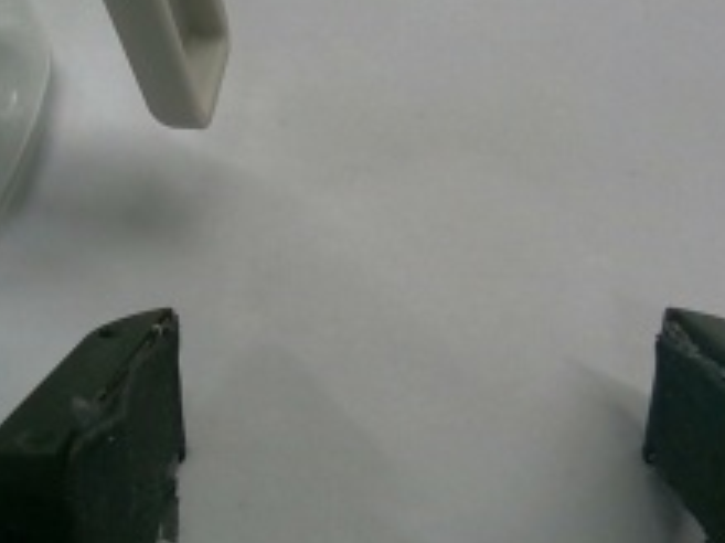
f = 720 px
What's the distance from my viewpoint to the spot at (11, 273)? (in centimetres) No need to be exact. 12cm.
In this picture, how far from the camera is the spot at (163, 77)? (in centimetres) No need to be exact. 10cm.
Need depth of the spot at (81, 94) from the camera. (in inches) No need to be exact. 6in.
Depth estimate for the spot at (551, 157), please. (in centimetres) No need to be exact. 14cm.
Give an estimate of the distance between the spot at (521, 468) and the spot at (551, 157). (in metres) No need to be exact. 0.06m.
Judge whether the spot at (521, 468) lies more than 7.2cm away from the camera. Yep.
